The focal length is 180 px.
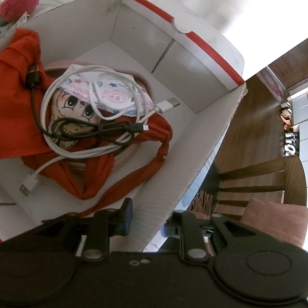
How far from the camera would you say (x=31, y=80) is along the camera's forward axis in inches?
4.79

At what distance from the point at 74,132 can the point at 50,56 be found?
126mm

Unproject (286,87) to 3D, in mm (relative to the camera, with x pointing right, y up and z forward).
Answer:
(2271, 1160, 2204)

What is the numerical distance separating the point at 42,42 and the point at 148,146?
191 mm

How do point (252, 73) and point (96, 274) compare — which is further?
point (252, 73)

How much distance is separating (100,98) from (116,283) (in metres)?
0.145

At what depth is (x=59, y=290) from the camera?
0.033m

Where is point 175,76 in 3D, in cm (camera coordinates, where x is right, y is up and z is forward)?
(3.1, 10.9, 23.0)

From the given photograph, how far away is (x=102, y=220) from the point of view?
0.079m

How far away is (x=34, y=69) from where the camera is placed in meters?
0.124

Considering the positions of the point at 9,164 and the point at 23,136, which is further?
the point at 9,164

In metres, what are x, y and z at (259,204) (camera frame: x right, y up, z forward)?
(0.295, -0.135, 0.412)

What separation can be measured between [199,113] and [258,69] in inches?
44.86

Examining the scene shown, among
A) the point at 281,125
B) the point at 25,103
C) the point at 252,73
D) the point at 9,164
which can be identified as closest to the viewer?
the point at 25,103

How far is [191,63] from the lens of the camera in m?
0.197

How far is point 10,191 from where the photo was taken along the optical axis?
15.6 cm

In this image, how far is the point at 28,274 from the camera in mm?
34

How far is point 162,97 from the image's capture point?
25.6cm

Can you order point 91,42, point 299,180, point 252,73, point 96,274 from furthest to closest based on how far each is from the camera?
point 252,73 > point 299,180 > point 91,42 > point 96,274

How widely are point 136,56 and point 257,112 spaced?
1.871 m

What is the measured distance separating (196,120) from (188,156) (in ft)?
0.325

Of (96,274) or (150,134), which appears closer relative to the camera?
(96,274)

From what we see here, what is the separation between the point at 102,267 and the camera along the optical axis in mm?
46
